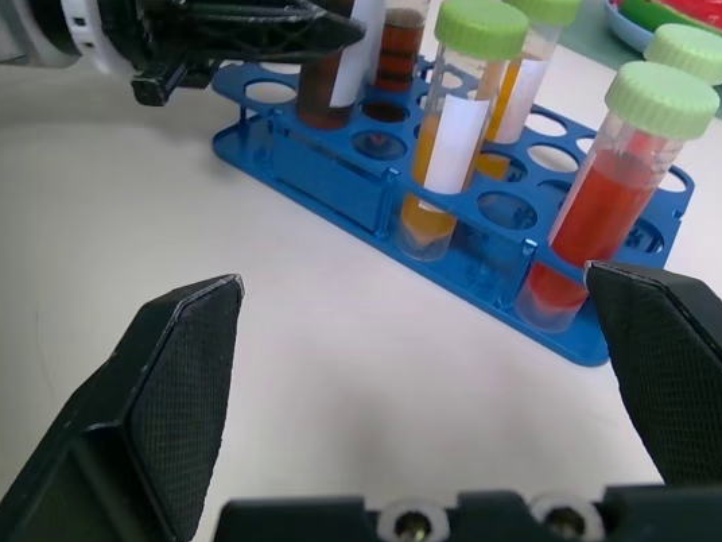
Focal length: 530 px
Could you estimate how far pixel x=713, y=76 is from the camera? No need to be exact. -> 21 cm.
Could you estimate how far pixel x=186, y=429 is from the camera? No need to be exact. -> 7 cm.
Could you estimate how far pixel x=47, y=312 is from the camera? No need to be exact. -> 22 cm.
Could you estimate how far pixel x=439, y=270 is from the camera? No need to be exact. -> 26 cm.
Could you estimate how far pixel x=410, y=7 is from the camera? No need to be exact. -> 27 cm.
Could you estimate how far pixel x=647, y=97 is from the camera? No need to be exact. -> 17 cm.
